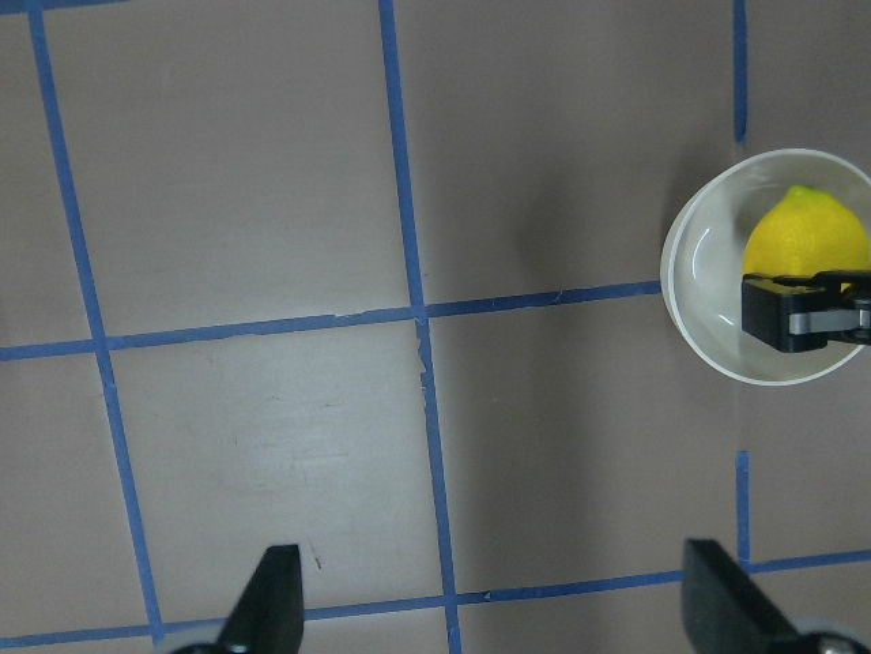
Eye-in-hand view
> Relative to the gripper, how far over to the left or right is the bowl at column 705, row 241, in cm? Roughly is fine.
Right by 18 centimeters.
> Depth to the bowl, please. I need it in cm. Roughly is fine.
46 centimeters.
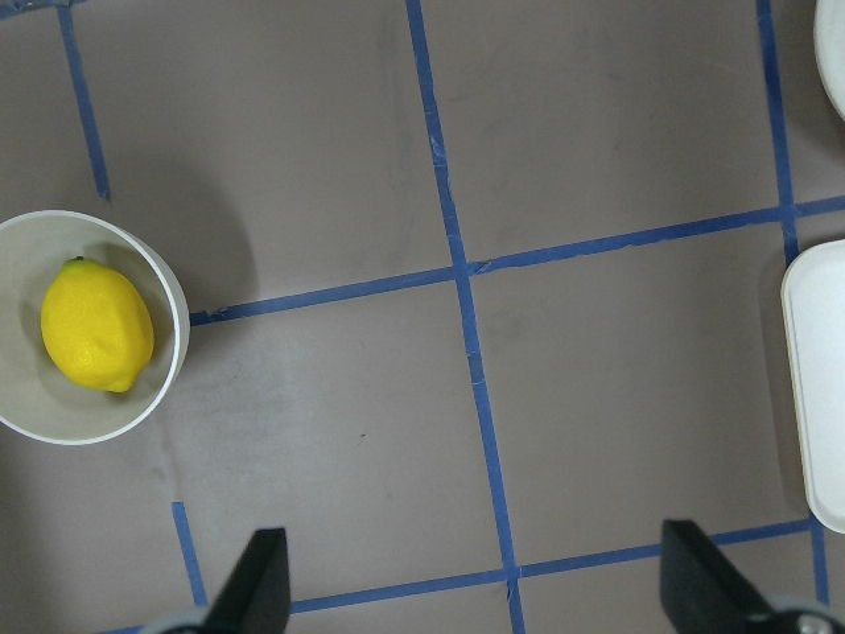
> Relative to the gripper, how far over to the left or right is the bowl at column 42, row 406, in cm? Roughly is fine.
Left by 27 centimeters.
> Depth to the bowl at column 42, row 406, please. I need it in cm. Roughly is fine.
42 centimeters.
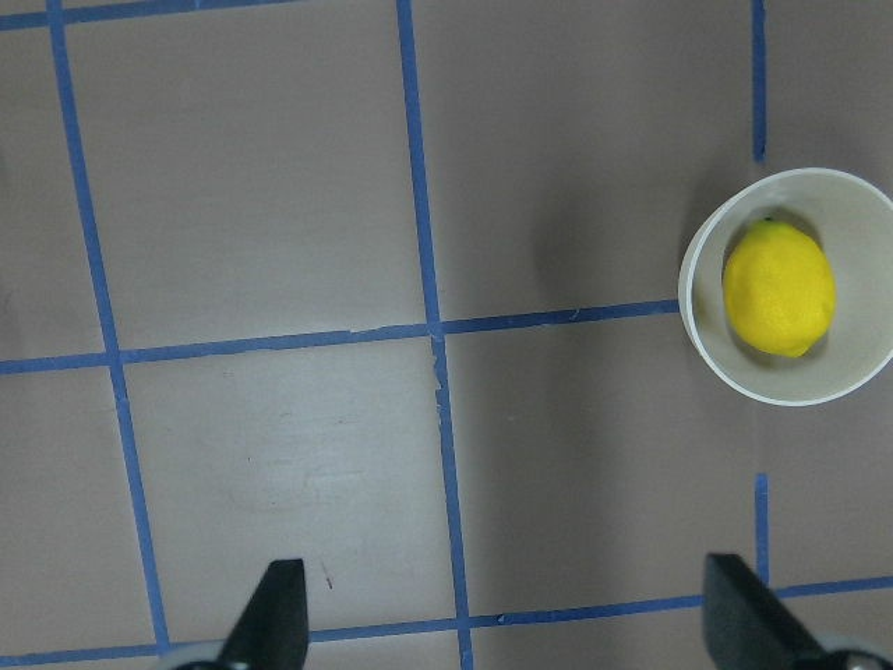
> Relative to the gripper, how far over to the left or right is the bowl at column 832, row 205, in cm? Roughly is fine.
Right by 24 centimeters.
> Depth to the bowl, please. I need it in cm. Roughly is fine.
42 centimeters.
